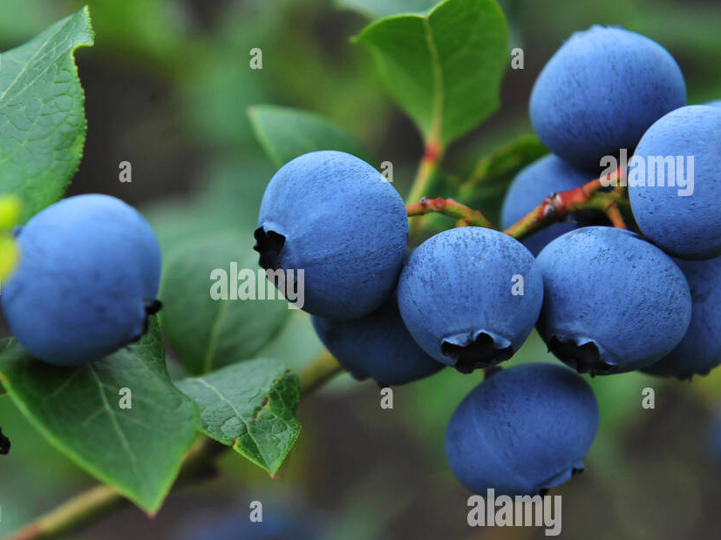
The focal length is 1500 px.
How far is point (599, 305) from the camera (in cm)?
13.4
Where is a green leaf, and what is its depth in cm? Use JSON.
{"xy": [109, 415], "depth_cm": 12.7}
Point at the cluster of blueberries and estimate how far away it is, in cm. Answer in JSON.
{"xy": [553, 266], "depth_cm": 13.8}
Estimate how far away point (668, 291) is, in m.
0.14
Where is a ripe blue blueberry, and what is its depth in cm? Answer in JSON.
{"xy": [80, 282], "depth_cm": 12.2}
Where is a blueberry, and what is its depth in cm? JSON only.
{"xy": [333, 232], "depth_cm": 13.5}
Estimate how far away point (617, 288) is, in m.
0.13
